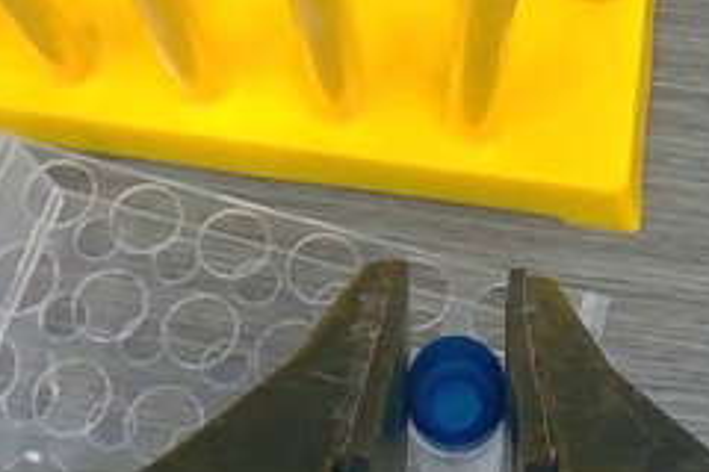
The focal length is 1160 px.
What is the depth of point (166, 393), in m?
0.252
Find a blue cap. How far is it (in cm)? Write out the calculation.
Position in the image: (453, 387)
Edges: (456, 337), (456, 449)
Apparent size = 449 - 337 = 112 px
Real size: about 1.3 cm
Depth = focal length * real size / apparent size = 1160 * 1.3 / 112 = 13.5 cm
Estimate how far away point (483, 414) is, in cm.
14.0
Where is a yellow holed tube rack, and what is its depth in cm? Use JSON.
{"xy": [376, 87], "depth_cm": 26.5}
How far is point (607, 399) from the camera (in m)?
0.099
